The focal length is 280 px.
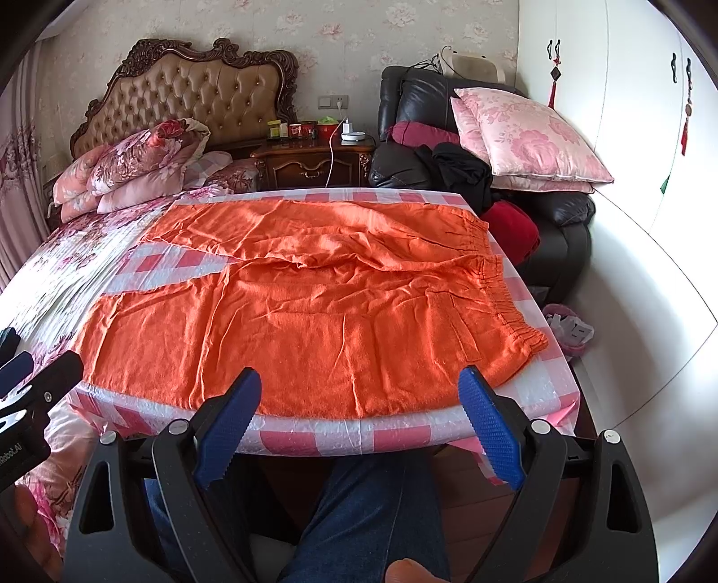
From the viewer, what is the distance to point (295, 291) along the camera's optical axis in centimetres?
37.2

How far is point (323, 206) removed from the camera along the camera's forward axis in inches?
22.58

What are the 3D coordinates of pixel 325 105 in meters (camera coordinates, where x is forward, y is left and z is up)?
(1.332, 0.205, 1.128)

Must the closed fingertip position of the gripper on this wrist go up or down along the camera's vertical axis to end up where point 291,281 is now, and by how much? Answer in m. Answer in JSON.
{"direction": "up", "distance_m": 0.059}

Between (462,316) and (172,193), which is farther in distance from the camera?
(172,193)

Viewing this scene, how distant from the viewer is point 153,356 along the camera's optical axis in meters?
0.291

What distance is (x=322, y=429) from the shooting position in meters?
0.252

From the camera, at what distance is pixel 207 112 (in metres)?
1.224

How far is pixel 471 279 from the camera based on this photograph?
39.8 centimetres

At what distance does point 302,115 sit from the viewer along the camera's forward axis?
4.485 feet

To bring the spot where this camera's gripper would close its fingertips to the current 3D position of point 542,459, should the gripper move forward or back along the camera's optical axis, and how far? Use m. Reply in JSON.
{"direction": "back", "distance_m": 0.075}

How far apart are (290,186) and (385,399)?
1221 mm

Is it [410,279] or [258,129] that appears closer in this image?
[410,279]

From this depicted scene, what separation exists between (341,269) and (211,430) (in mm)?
350

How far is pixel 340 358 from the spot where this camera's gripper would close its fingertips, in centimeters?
17.7

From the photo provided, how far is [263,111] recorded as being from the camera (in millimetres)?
1265

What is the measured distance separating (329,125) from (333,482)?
1461 millimetres

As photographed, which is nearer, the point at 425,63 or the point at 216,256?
the point at 216,256

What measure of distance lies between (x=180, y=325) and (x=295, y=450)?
23.7cm

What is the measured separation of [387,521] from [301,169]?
1.308m

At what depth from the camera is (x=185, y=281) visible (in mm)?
392

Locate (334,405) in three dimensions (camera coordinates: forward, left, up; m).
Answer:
(0.264, 0.026, -0.108)

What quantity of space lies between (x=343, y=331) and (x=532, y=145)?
35.57 inches

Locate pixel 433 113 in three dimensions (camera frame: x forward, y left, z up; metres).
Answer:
(1.039, -0.337, 0.849)

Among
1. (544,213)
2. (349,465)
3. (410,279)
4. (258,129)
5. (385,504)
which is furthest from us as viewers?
(258,129)

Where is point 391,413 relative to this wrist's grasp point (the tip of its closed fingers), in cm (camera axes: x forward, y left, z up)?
(12.3, -2.9, -7.6)

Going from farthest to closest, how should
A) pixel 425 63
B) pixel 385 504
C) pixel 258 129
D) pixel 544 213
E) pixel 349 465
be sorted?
pixel 258 129
pixel 425 63
pixel 544 213
pixel 349 465
pixel 385 504
